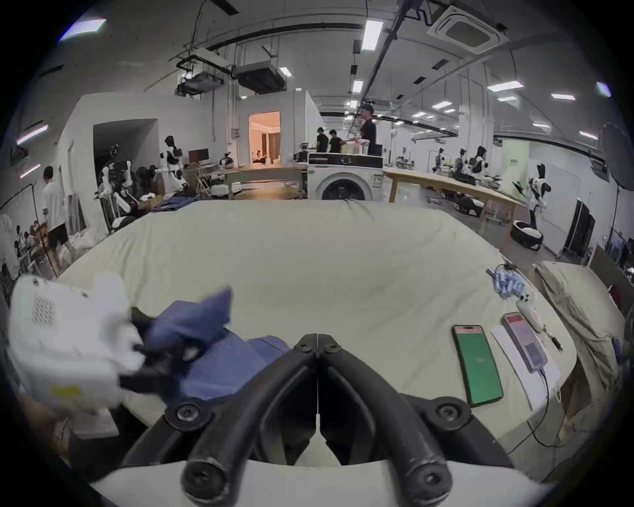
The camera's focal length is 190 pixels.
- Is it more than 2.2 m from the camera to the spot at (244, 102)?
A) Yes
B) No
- A)
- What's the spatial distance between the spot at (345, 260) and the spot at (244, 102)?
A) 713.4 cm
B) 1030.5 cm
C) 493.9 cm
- A)
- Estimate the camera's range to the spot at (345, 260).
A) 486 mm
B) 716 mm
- A)
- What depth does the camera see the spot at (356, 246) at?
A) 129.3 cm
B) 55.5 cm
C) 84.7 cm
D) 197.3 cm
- B)
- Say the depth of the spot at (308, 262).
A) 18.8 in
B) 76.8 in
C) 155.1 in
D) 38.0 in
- A)
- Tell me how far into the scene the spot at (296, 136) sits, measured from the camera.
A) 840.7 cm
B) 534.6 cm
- B)
